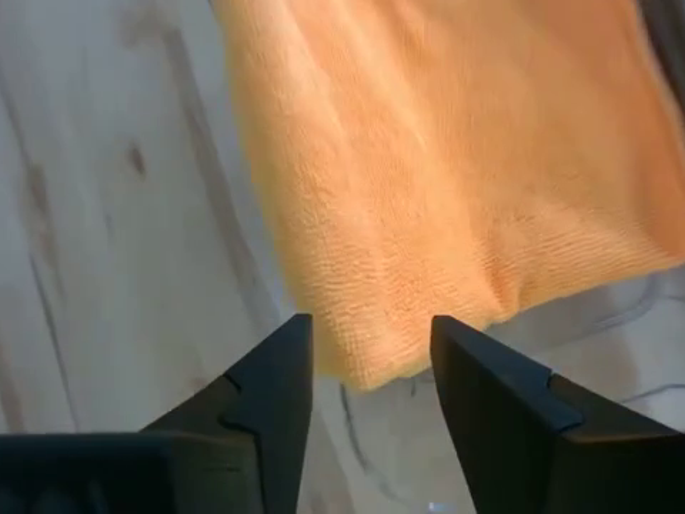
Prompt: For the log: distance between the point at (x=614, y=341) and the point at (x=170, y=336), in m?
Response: Approx. 0.239 meters.

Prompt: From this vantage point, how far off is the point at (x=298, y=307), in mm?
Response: Approx. 147 millimeters.

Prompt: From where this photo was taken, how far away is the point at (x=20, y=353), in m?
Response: Approx. 0.276 meters.

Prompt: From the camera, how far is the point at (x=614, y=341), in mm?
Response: Approx. 234 millimeters.

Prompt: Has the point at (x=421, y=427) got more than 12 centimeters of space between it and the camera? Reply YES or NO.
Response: YES.

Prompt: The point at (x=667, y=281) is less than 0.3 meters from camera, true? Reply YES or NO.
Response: YES.

